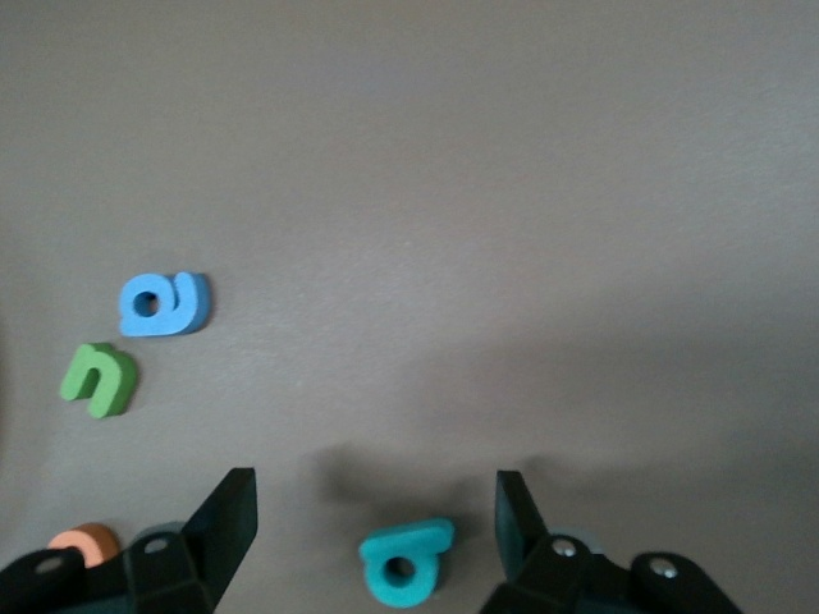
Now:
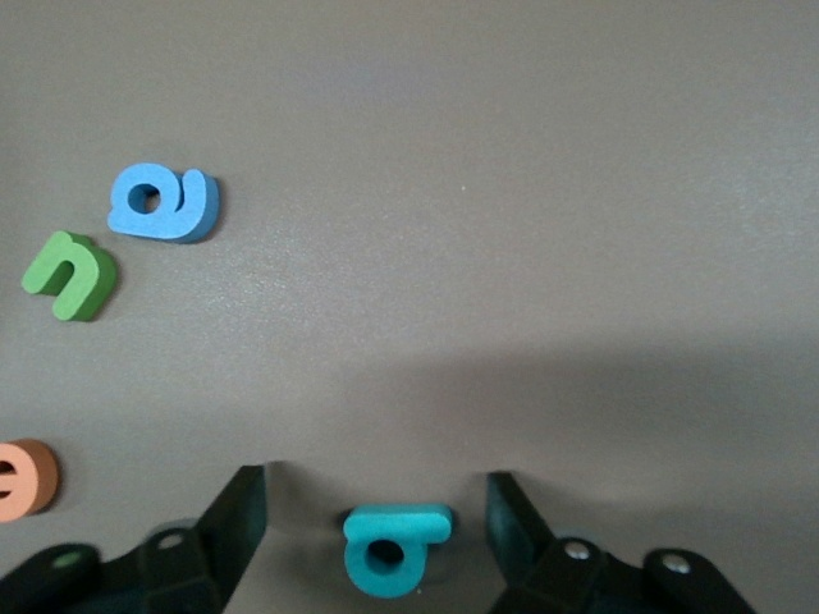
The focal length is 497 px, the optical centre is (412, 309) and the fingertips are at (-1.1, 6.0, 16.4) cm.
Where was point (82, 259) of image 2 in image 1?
[105, 363]
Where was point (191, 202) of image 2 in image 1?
[184, 300]
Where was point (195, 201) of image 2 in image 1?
[187, 298]
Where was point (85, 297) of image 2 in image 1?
[113, 395]
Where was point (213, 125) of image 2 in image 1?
[192, 231]
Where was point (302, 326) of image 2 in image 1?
[296, 386]
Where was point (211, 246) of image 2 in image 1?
[209, 332]
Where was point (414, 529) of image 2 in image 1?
[419, 543]
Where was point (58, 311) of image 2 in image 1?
[93, 411]
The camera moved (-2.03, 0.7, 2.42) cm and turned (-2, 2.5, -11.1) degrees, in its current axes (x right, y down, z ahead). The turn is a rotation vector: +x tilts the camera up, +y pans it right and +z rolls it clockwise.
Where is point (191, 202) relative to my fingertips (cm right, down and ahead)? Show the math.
In image 1: (184, 300)
Lens distortion: small
Corrected for the turn = (184, 300) rotated by (2, -2.5, 11.1) degrees = (165, 235)
Disparity in y = 235 - 202 = 33 px
Pixels from centre = 235 - 309 = -74 px
Depth = (focal length · move down - pixels from centre · move ahead) / disparity = (497 · 0.7 - (-74) · 2.42) / 33 = (347.9 - (-179.08)) / 33 = 526.98 / 33 = 16.0 cm
Right of the camera = (x - centre x) · depth / focal length = (191 - 412) · 16.0 / 497 = -7.1 cm
Down from the camera = (y - centre y) · depth / focal length = (202 - 309) · 16.0 / 497 = -3.4 cm
Offset = (right, down, depth) - fingertips = (-7.1, -3.4, 16.0) - (-1.1, 6.0, 16.4) = (-6.0, -9.4, -0.4) cm
Would the fingertips close on that exact spot? no
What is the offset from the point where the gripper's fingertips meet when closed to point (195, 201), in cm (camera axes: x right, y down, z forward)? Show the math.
In image 1: (187, 298)
Lens distortion: small
Corrected for the turn = (187, 298) rotated by (2, -2.5, 11.1) degrees = (168, 234)
Disparity in y = 234 - 201 = 33 px
Pixels from centre = 234 - 309 = -75 px
Depth = (focal length · move down - pixels from centre · move ahead) / disparity = (497 · 0.7 - (-75) · 2.42) / 33 = (347.9 - (-181.5)) / 33 = 529.4 / 33 = 16.0 cm
Right of the camera = (x - centre x) · depth / focal length = (195 - 412) · 16.0 / 497 = -7.0 cm
Down from the camera = (y - centre y) · depth / focal length = (201 - 309) · 16.0 / 497 = -3.5 cm
Offset = (right, down, depth) - fingertips = (-7.0, -3.5, 16.0) - (-1.1, 6.0, 16.4) = (-5.9, -9.5, -0.4) cm
Would the fingertips close on that exact spot? no
